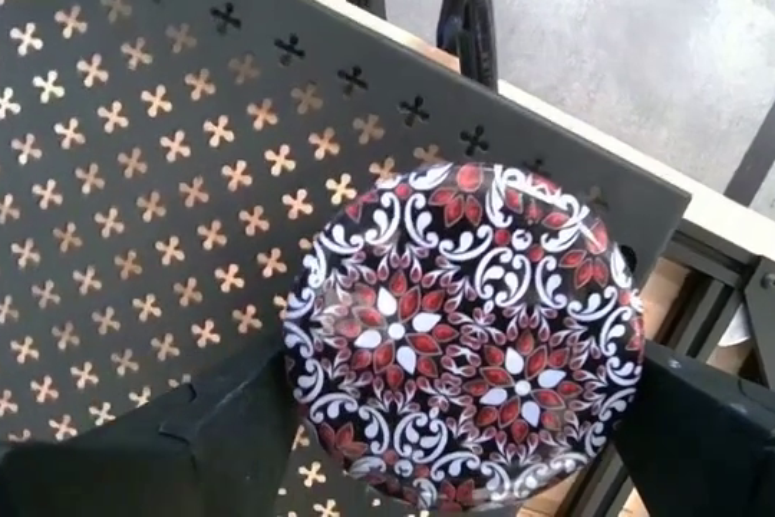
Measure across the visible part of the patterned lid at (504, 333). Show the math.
True size ≈ 6.0 cm
Opposite edges: (285, 347), (642, 325)
Size in pixels = sqrt((642 - 285)^2 + (347 - 325)^2) = 358 px
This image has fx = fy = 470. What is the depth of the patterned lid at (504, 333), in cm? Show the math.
Depth = focal length * true size / size in pixels = 470 * 6.0 / 358 = 7.9 cm
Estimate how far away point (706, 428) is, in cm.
6.8
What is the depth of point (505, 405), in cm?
7.7
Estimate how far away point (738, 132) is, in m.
1.015
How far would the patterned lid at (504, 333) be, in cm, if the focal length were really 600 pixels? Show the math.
Depth = focal length * true size / size in pixels = 600 * 6.0 / 358 = 10.1 cm
